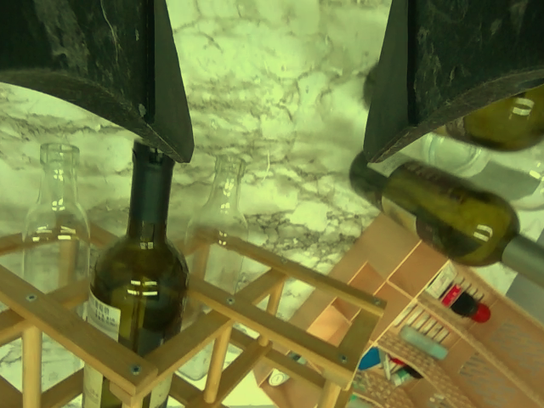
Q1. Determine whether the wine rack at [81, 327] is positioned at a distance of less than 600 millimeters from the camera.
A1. yep

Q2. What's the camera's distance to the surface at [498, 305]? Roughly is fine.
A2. 634 millimeters

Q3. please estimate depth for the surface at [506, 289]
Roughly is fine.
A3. 687 millimeters

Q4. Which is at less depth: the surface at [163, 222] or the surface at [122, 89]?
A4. the surface at [122, 89]

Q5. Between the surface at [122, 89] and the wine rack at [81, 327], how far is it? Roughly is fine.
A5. 226 millimeters

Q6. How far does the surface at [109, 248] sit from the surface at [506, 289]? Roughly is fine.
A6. 706 millimeters

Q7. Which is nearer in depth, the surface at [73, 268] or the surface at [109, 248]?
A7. the surface at [109, 248]

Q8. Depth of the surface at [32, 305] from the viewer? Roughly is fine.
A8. 257 millimeters

